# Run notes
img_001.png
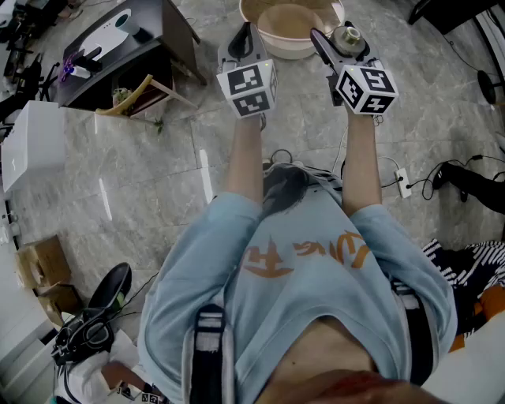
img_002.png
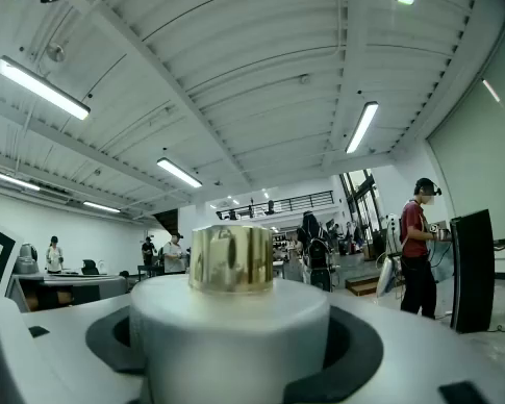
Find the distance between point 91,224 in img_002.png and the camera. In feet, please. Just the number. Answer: 10.5
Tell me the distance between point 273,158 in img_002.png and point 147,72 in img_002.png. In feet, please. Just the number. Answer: 8.3
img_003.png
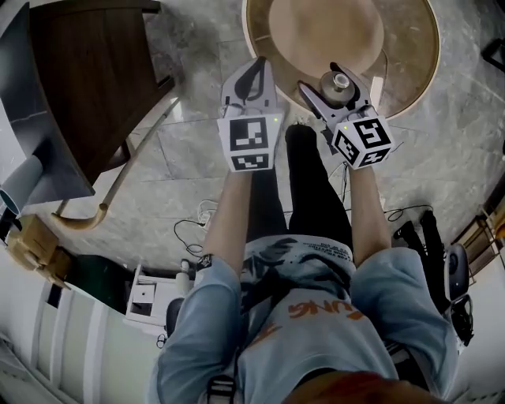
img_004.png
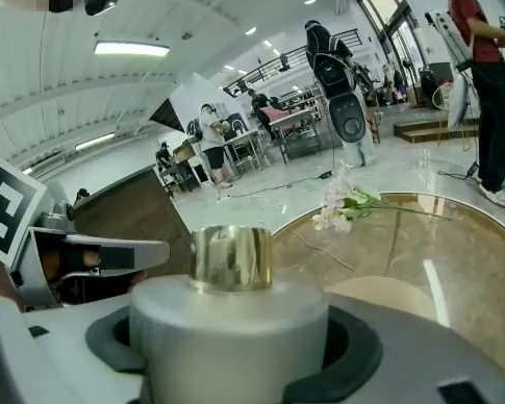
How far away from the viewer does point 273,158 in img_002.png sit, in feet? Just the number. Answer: 10.2
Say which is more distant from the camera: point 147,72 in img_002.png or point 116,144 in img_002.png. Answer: point 116,144 in img_002.png
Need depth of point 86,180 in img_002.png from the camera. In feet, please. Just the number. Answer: 7.6
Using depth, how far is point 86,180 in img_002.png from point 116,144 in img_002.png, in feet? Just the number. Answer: 5.8
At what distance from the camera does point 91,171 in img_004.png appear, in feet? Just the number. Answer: 10.1
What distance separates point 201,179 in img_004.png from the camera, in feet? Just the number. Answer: 11.5
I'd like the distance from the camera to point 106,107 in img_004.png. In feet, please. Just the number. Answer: 7.4
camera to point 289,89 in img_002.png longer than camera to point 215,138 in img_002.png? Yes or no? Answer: No
